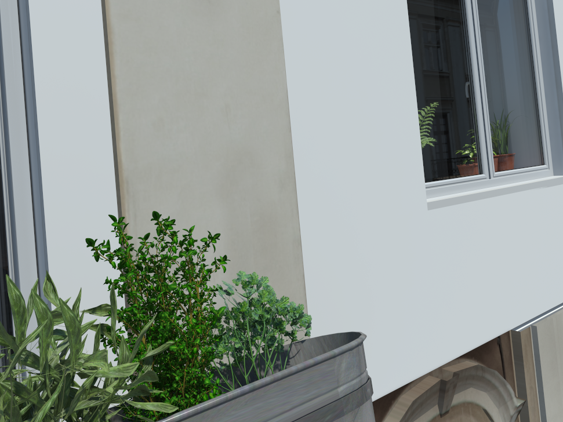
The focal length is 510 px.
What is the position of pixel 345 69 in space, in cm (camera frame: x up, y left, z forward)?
(60, -27, 212)

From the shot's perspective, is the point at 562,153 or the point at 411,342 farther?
the point at 562,153

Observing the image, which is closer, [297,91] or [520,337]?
[297,91]

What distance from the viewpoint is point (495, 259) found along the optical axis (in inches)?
110

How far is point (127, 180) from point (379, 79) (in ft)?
4.20

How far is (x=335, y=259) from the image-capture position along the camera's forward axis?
2.09 m

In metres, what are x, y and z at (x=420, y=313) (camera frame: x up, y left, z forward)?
(-0.46, -0.64, 2.41)

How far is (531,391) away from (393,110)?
5.77 feet

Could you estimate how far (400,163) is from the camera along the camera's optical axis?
7.65ft

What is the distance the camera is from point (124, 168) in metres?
1.46

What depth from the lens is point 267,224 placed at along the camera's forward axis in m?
1.77

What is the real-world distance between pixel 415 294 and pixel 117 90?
1.62 m

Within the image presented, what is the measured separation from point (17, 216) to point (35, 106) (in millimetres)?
327

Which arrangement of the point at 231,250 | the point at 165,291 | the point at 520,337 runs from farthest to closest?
the point at 520,337 → the point at 231,250 → the point at 165,291

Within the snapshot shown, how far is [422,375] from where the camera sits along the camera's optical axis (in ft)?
7.92

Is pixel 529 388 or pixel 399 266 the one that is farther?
pixel 529 388

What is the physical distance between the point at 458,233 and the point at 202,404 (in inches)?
90.7

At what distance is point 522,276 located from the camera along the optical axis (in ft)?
9.76

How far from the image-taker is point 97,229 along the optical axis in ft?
4.96

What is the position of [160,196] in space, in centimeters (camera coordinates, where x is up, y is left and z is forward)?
(4, 36, 153)

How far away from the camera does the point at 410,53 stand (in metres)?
2.38

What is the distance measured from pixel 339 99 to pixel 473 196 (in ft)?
3.41

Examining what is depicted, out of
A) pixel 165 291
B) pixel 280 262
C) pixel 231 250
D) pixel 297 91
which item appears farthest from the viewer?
pixel 297 91
